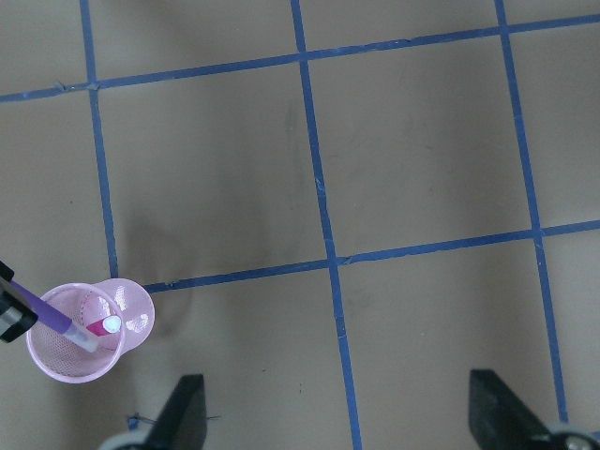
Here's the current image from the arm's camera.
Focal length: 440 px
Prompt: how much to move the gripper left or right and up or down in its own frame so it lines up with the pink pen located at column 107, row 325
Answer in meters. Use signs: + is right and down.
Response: -0.181, 0.054

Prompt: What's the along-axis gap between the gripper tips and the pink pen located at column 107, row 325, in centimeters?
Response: 21.3

